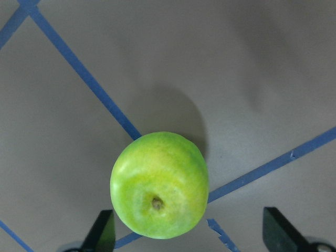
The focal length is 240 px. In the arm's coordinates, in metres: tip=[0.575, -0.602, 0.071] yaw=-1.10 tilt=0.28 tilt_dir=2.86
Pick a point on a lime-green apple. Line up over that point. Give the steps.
Lime-green apple: at (159, 185)
Spot straight below the gripper: (188, 204)
Offset right in the image ~ -0.020 m
Offset up in the image ~ 0.014 m
Image right, in the arm's axes = (cos(yaw), sin(yaw)) = (cos(-1.10), sin(-1.10)) = (0.454, -0.891)
Image up, in the arm's axes = (-sin(yaw), cos(yaw)) = (0.891, 0.454)
Move = offset right * image right + offset up * image up = -0.020 * (0.454, -0.891) + 0.014 * (0.891, 0.454) = (0.003, 0.024) m
New position = tip + move = (0.575, -0.602) + (0.003, 0.024) = (0.578, -0.578) m
Length of the move = sqrt(0.003**2 + 0.024**2) = 0.024 m
Lined up before the move (within 0.02 m)? 0.024 >= 0.02, so no
